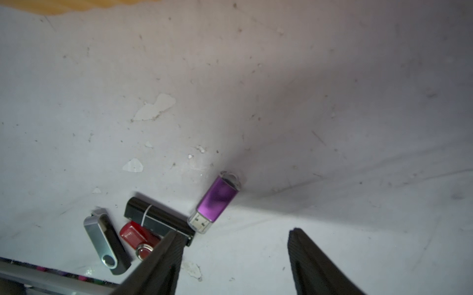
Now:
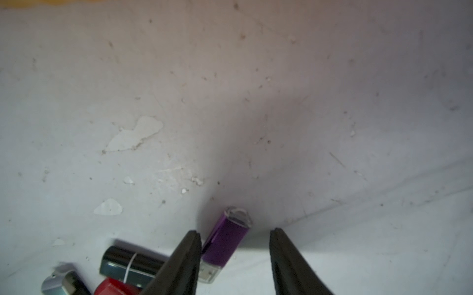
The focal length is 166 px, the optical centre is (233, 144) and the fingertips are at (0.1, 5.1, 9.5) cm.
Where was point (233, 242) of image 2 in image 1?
[224, 200]
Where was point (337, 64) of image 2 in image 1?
[319, 53]
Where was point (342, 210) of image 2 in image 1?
[323, 184]
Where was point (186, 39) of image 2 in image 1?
[195, 32]
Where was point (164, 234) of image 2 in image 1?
[174, 192]
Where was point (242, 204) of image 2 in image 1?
[235, 171]
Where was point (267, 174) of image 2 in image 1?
[258, 147]
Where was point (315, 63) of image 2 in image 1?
[300, 52]
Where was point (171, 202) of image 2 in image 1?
[180, 165]
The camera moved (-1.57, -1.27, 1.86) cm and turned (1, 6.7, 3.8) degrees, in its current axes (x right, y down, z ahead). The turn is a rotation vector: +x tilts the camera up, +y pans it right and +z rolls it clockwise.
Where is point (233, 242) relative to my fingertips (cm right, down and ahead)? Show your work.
Same point in image 1: (224, 200)
Lens distortion: small
Corrected for the turn = (224, 200) rotated by (-1, -6.7, -3.8) degrees = (208, 205)
Disparity in y = 205 - 242 = -37 px
Pixels from centre = 205 - 144 = 61 px
Depth = (focal length * move down - pixels from centre * move ahead) / disparity = (166 * (-1.27) - 61 * 1.86) / (-37) = (-210.82 - 113.46) / (-37) = -324.28 / (-37) = 8.8 cm
Right of the camera ~ 0.0 cm
Down from the camera ~ 4.8 cm
From the fingertips = (right, down, depth) - fingertips = (0.0, 4.8, 8.8) - (0.1, 5.1, 9.5) = (-0.1, -0.3, -0.7) cm
Would closing now pinch that exact spot? yes
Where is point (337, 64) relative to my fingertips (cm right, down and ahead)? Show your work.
Same point in image 1: (319, 53)
Lens distortion: small
Corrected for the turn = (319, 53) rotated by (-1, -6.7, -3.8) degrees = (289, 56)
Disparity in x = 289 - 337 = -48 px
Pixels from centre = 289 - 233 = 56 px
Depth = (focal length * move right - pixels from centre * move ahead) / disparity = (166 * (-1.57) - 56 * 1.86) / (-48) = (-260.62 - 104.16) / (-48) = -364.78 / (-48) = 7.6 cm
Right of the camera ~ 4.8 cm
Down from the camera ~ -3.4 cm
From the fingertips = (right, down, depth) - fingertips = (4.8, -3.4, 7.6) - (0.1, 5.1, 9.5) = (4.7, -8.5, -1.9) cm
Would closing now pinch that exact spot? no
